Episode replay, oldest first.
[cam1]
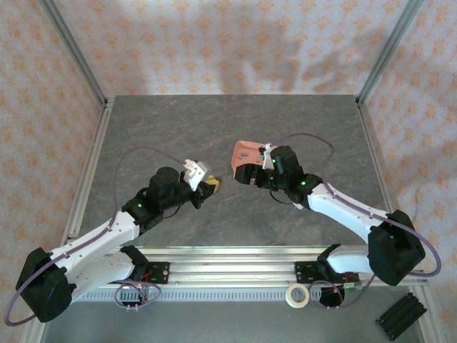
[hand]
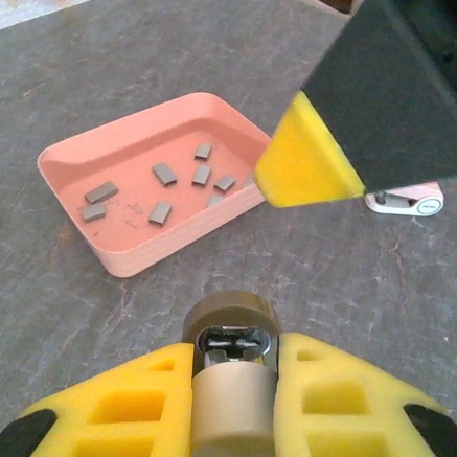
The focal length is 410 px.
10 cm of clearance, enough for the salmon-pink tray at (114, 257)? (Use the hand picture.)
no
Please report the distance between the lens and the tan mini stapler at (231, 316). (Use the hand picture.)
9.2 cm
